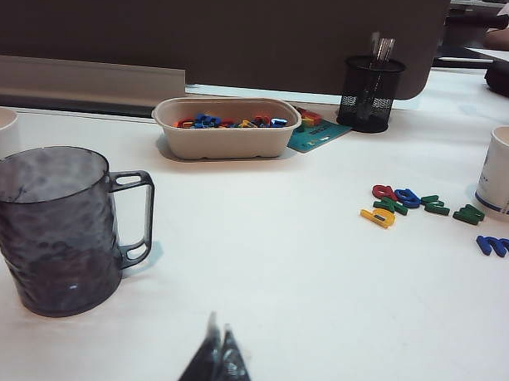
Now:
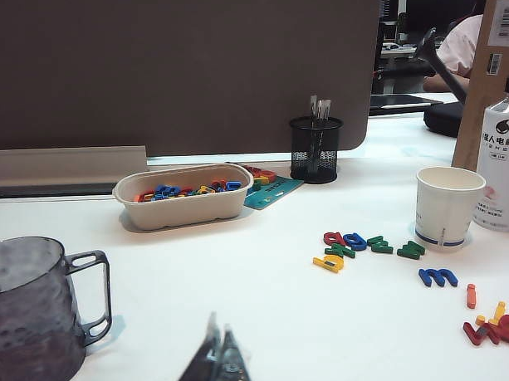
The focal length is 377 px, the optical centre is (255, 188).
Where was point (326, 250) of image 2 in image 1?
[375, 203]
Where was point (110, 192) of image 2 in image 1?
[148, 115]
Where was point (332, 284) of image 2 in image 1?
[381, 239]
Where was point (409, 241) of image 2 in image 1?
[467, 205]
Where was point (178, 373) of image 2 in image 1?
[217, 308]
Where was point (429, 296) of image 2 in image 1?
[488, 266]
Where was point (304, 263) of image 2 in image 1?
[350, 214]
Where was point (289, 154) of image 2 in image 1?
[338, 97]
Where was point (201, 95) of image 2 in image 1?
[251, 20]
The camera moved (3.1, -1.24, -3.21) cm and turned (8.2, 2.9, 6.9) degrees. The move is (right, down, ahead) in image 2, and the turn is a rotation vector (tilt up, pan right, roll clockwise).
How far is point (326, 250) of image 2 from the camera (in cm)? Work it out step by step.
Match in image 1: (375, 203)
Lens distortion: small
Corrected for the turn = (375, 203) rotated by (-8.2, -2.9, -6.9) degrees = (360, 243)
Shift in x = 360 - 326 = 34 px
Pixels from centre = 360 - 255 = 105 px
Depth = (focal length · move right - pixels from centre · move ahead) / shift = (377 · 3.1 - 105 · (-3.21)) / 34 = (1168.7 - (-337.05)) / 34 = 1505.75 / 34 = 44.3 cm
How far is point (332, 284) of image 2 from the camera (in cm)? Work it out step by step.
Match in image 1: (381, 239)
Lens distortion: small
Corrected for the turn = (381, 239) rotated by (-8.2, -2.9, -6.9) degrees = (372, 279)
Shift in x = 372 - 332 = 40 px
Pixels from centre = 372 - 255 = 117 px
Depth = (focal length · move right - pixels from centre · move ahead) / shift = (377 · 3.1 - 117 · (-3.21)) / 40 = (1168.7 - (-375.57)) / 40 = 1544.27 / 40 = 38.6 cm
